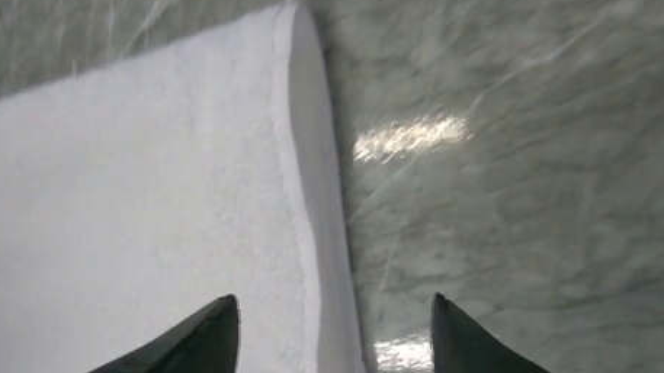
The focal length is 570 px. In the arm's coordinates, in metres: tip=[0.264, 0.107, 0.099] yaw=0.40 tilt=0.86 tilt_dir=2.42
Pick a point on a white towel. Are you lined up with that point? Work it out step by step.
White towel: pixel (61, 219)
Where the gripper would land if lowered straight down: (446, 261)
Offset right in the image ≈ -0.204 m
Offset up in the image ≈ 0.011 m
Image right, in the arm's axes = (cos(yaw), sin(yaw)) = (cos(0.40), sin(0.40)) = (0.921, 0.389)
Image up, in the arm's axes = (-sin(yaw), cos(yaw)) = (-0.389, 0.921)
Move = offset right × image right + offset up × image up = -0.204 × (0.921, 0.389) + 0.011 × (-0.389, 0.921) = (-0.192, -0.069) m
Goal = tip + move = (0.264, 0.107) + (-0.192, -0.069) = (0.072, 0.038) m
Distance to move = √((-0.192)² + (-0.069)²) = 0.204 m
Lined up (within 0.02 m)? 0.204 ≥ 0.02, so no
